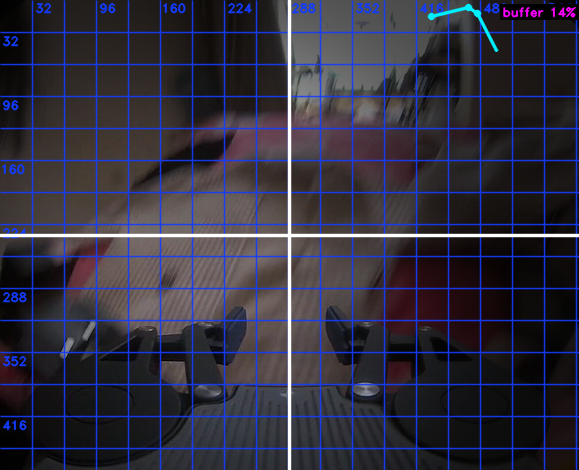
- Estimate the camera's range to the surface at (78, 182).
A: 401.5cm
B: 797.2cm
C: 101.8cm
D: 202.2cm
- C: 101.8cm
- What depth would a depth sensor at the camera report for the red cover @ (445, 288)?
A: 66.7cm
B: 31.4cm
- B: 31.4cm
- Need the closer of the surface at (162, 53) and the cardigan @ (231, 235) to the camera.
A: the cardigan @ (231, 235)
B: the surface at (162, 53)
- A: the cardigan @ (231, 235)
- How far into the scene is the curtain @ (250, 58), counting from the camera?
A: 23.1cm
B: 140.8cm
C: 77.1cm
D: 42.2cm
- B: 140.8cm
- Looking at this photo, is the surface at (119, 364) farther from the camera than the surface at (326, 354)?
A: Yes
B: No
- B: No
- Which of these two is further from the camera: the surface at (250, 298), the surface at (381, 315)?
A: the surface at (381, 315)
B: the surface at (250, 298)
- B: the surface at (250, 298)
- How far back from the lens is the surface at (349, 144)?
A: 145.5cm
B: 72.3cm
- B: 72.3cm
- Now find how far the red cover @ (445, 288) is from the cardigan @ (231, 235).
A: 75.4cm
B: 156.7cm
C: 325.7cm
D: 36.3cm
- D: 36.3cm
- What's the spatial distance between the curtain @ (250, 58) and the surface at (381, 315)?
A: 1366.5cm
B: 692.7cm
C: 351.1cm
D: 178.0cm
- D: 178.0cm
